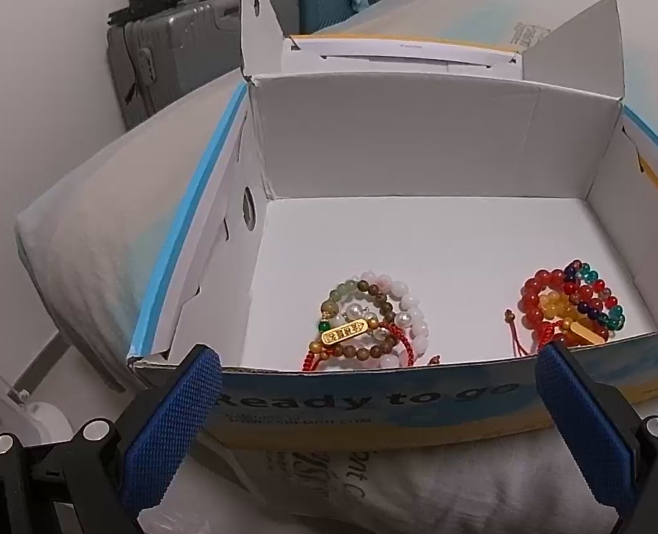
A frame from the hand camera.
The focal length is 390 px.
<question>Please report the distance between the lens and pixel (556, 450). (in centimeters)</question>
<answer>19.4 centimeters.</answer>
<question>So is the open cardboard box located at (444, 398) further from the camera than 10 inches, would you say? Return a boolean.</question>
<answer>False</answer>
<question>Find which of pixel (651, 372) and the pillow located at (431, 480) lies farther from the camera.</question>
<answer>The pillow located at (431, 480).</answer>
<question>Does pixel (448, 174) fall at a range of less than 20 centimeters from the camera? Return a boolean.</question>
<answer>False</answer>
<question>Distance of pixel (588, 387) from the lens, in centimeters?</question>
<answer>7.5 centimeters.</answer>
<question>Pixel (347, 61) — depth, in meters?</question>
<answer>0.469 meters.</answer>
